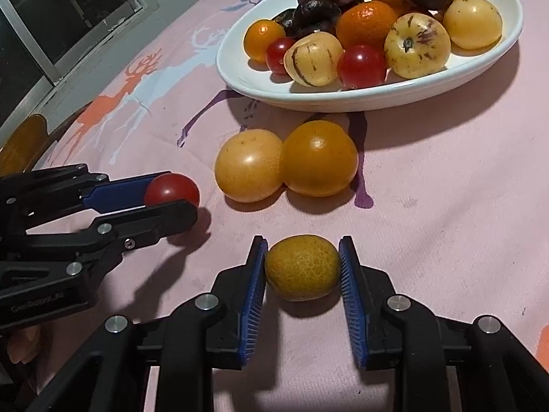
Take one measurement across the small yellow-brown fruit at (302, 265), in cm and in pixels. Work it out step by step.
True span ≈ 2.5 cm
Edge pixels: (298, 235), (307, 301)
Apparent span = √((307 − 298)² + (301 − 235)²) = 67 px
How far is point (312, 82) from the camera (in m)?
0.188
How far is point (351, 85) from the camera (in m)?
0.175
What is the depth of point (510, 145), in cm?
13.4
